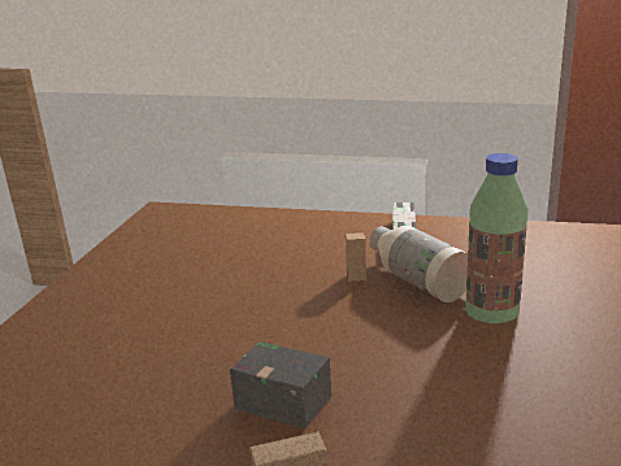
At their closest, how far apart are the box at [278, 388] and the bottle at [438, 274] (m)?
around 0.184 meters

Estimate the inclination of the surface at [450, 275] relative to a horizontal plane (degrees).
around 90°

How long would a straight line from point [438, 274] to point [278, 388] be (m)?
around 0.241 meters

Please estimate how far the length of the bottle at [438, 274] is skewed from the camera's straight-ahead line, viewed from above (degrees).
around 32°

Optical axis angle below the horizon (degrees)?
around 24°

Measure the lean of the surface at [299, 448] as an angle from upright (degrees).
around 88°

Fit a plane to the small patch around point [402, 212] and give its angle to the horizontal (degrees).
around 0°

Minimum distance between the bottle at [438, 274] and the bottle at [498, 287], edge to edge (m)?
around 0.011 meters

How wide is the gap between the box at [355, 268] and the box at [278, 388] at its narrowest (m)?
around 0.204 meters

